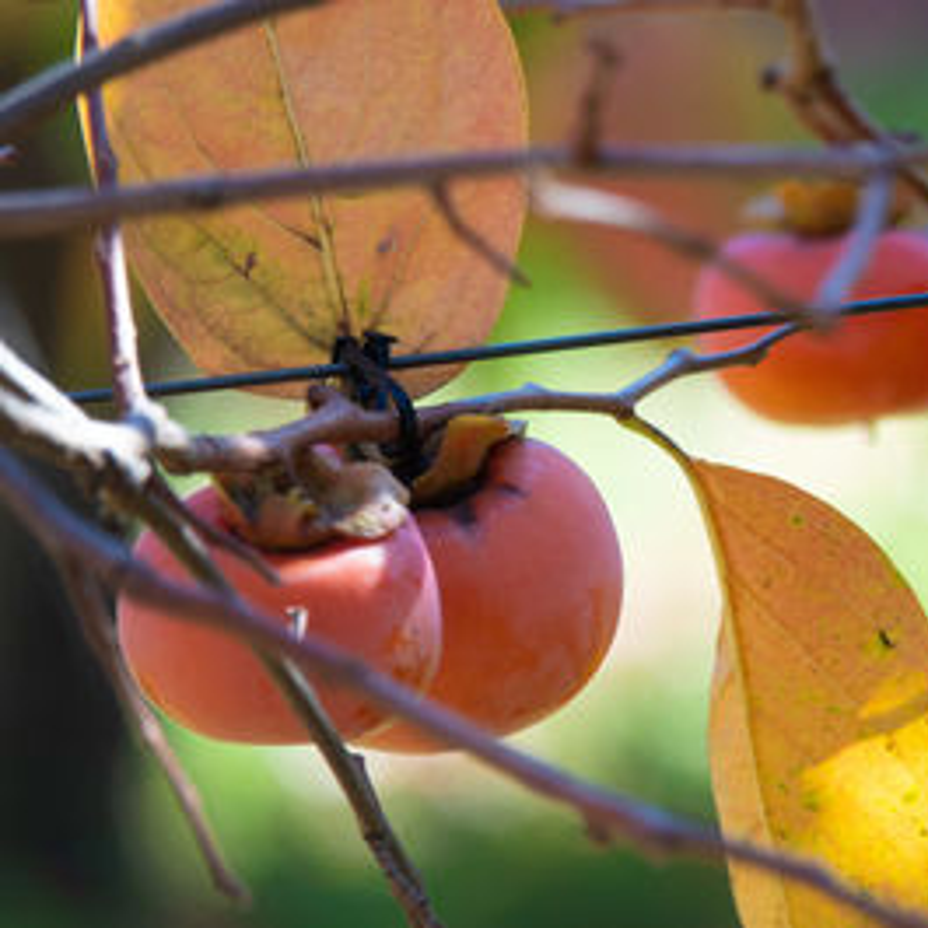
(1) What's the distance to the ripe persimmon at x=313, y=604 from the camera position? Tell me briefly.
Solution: 654 mm or so.
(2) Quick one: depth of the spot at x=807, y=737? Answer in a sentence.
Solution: It's about 744 mm away.
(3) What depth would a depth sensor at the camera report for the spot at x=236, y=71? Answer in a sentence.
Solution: It's about 721 mm away.
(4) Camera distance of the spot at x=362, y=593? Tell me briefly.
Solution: Depth: 654 mm.
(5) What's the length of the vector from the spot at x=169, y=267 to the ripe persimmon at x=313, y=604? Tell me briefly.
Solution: roughly 108 mm
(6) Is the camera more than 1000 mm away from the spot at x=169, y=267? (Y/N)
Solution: N
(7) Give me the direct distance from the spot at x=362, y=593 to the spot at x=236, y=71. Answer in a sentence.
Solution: I get 136 mm.
